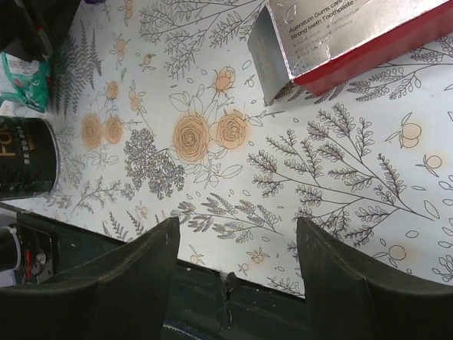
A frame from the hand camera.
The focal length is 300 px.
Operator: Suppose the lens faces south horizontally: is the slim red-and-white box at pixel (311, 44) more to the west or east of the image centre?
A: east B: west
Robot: B: west
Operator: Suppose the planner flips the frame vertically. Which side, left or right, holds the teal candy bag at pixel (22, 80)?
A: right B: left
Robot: B: left
